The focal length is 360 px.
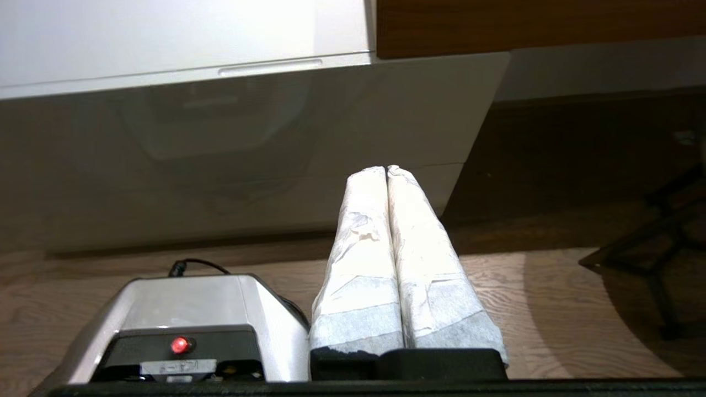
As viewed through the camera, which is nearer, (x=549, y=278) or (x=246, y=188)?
(x=246, y=188)

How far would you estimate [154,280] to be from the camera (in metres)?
0.656

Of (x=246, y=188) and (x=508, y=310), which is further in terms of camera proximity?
(x=508, y=310)

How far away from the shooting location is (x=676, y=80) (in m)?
0.977

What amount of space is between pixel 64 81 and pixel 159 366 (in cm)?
45.5

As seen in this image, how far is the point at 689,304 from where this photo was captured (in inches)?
32.38

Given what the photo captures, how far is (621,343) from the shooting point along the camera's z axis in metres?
0.769

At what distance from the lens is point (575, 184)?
3.042 feet

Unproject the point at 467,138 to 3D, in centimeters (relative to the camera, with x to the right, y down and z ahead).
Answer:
(17.2, -9.8, 55.3)

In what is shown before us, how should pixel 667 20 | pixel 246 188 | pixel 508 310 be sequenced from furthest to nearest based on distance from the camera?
pixel 508 310, pixel 246 188, pixel 667 20

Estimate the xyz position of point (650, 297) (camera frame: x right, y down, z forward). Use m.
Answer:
(0.674, 0.221, 0.812)

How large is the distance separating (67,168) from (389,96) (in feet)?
1.676

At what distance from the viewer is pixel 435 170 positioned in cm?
63.5

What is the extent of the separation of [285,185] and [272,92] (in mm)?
243

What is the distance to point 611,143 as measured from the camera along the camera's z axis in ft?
3.181

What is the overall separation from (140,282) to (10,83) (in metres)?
0.378

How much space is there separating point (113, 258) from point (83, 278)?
0.086 metres

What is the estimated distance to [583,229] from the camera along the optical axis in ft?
2.879

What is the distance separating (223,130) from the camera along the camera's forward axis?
1.632ft

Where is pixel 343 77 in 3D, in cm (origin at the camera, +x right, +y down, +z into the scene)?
(-1.5, -14.6, 42.2)

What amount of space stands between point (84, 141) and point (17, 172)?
164 millimetres

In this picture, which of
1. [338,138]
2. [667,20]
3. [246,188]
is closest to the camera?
[667,20]

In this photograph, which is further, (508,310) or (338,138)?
(508,310)
